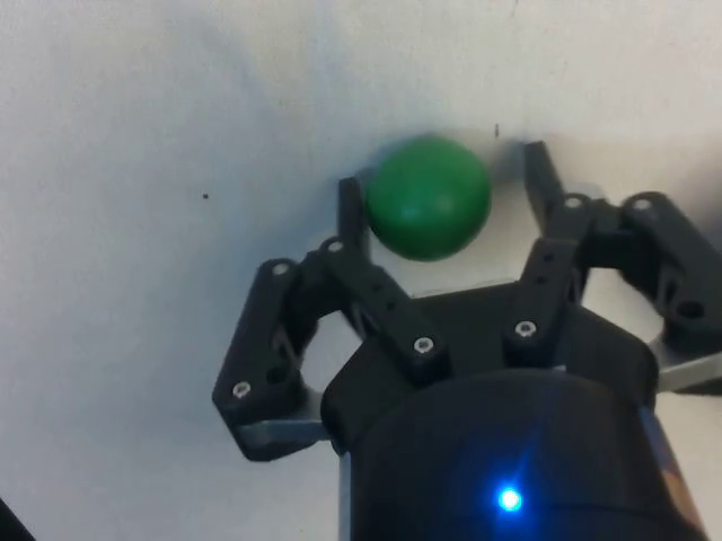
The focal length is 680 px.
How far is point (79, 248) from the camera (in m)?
0.29
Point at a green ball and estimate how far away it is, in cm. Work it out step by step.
Pixel: (429, 197)
Opposite edges: (380, 240), (479, 156)
Apparent span = sqrt((479 - 380)^2 + (240 - 156)^2) = 130 px
Actual span: about 4.4 cm
Distance from the camera = focal length * actual span / apparent span = 680 * 4.4 / 130 = 23.0 cm
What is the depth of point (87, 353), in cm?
33.1
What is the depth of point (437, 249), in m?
0.24
